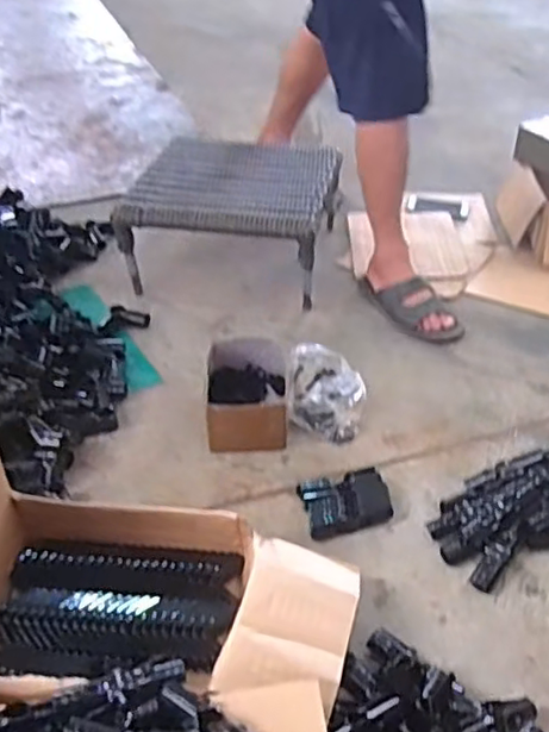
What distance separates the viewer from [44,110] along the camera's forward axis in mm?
2499

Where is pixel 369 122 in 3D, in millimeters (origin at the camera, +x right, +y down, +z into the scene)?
(179, -447, 1408)

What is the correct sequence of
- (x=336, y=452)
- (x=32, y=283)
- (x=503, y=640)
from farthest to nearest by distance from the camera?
(x=32, y=283) → (x=336, y=452) → (x=503, y=640)

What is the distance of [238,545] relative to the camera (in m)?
1.02

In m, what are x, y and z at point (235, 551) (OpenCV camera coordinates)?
(-0.053, 0.258, 1.022)

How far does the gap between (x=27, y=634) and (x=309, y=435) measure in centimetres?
55.0

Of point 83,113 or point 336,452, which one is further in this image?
point 83,113

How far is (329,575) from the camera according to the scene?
0.91m

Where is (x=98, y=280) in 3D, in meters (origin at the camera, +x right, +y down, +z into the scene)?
(-0.377, -0.180, 1.667)

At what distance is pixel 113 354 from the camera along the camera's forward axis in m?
1.42

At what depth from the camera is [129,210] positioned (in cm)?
152.5

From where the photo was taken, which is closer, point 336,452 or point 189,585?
point 189,585

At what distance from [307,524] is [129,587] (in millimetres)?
274

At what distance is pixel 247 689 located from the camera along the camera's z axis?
2.527 feet

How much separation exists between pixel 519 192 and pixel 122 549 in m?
1.27

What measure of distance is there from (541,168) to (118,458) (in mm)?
1204

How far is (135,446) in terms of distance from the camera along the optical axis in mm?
1280

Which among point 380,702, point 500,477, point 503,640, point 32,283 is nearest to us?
point 380,702

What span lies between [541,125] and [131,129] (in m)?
1.22

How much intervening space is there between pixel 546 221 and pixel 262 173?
0.64 metres

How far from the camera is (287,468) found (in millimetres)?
1223

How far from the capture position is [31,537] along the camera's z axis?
3.377 feet

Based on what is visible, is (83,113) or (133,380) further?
(83,113)
